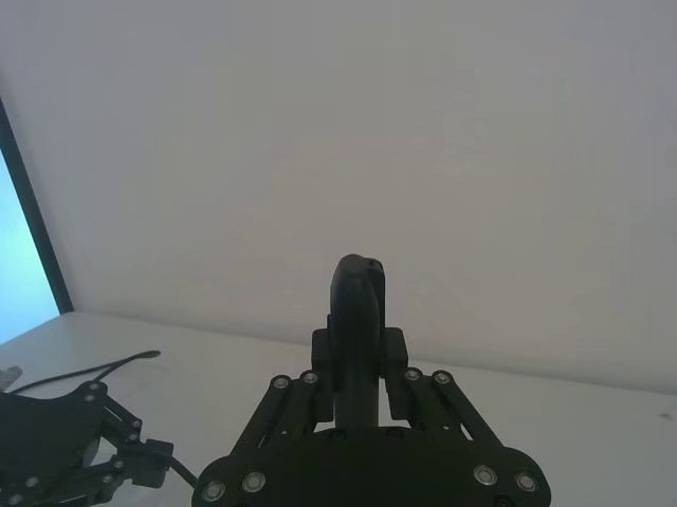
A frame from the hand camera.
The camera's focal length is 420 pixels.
Relative to the camera, pixel [406, 293] sits at a depth of 531 mm.
Checking pixel [605, 47] against pixel [445, 218], the farther from the camera turns out to be pixel [445, 218].
The distance between the lens and pixel [589, 224] is 432 mm.
